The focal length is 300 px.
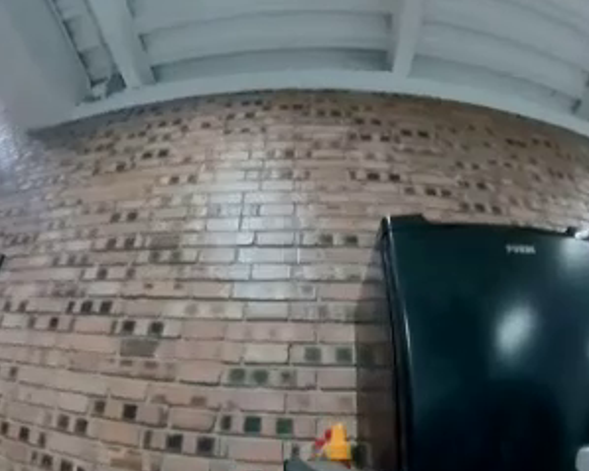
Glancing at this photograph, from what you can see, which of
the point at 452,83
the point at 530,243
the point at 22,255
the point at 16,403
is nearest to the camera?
the point at 530,243

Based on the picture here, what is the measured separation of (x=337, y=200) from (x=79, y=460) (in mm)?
1101

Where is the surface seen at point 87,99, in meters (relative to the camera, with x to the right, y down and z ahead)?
(-1.288, -0.959, 1.714)

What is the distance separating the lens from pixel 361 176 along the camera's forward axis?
3.651 feet

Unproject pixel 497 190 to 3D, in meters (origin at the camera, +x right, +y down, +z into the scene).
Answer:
(0.788, -0.214, 1.100)

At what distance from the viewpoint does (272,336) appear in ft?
2.390

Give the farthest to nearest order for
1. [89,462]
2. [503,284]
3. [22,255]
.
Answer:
[22,255] > [89,462] > [503,284]

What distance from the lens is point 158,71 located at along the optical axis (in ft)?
6.052

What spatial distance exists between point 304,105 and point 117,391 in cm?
139.0

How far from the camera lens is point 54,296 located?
80.8cm

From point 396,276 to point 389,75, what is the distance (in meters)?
1.636

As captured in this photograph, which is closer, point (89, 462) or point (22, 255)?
point (89, 462)

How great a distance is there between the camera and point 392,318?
37.9 centimetres

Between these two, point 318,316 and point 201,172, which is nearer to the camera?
point 318,316

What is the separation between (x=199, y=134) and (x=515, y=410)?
1.392 meters

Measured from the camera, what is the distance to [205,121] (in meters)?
1.378

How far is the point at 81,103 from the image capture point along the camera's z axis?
1696mm

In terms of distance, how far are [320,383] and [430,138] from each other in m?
1.132

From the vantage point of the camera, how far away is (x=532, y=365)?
30.3cm

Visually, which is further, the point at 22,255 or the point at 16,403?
the point at 22,255

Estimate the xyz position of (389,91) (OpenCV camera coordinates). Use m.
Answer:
(0.481, -0.756, 1.542)

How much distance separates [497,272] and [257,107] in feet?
4.316

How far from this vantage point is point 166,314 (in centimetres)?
76.7
